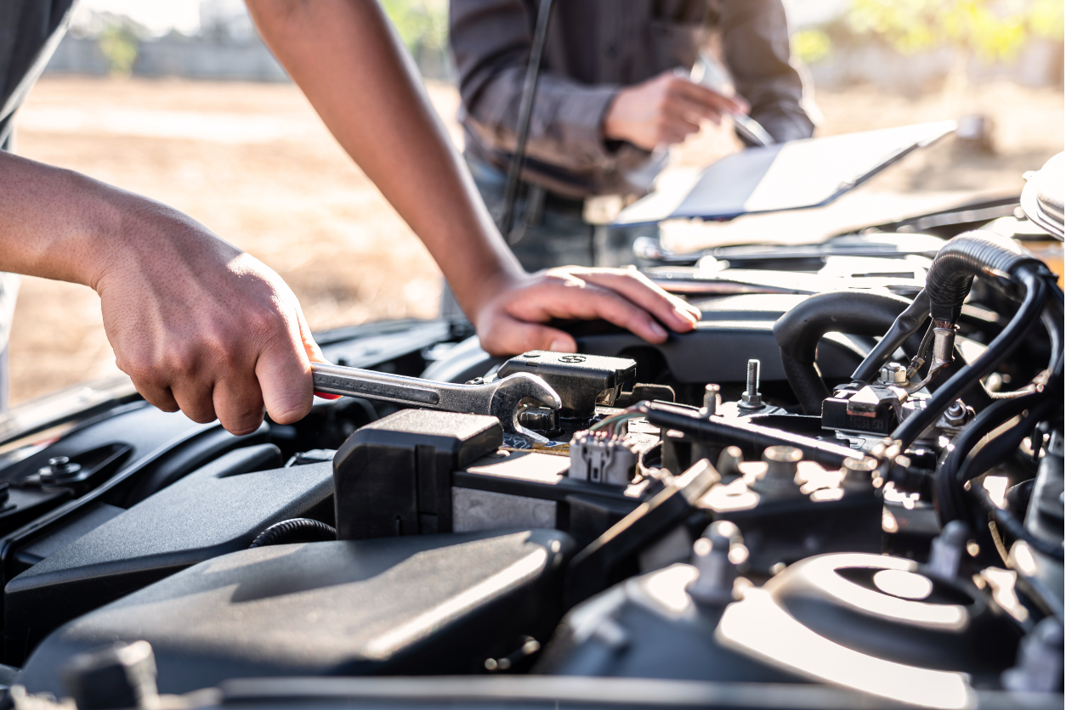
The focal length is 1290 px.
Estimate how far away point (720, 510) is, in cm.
63.3
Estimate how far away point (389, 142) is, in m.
1.072
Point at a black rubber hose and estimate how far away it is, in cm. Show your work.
Pixel: (984, 361)
Opposite edges: (903, 446), (1046, 284)
Apparent size = sqrt((1046 - 903)^2 + (446 - 284)^2) = 216 px
Actual size: about 11.5 cm
Distance from the camera = focal length * actual size / apparent size = 1290 * 11.5 / 216 = 68.7 cm
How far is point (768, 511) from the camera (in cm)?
63.3
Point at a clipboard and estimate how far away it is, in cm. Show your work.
Pixel: (787, 175)
Opposite edges: (614, 222), (953, 130)
Apparent size = sqrt((953 - 614)^2 + (222 - 130)^2) = 351 px
Actual size: about 35.7 cm
Distance from the camera = focal length * actual size / apparent size = 1290 * 35.7 / 351 = 131.2 cm
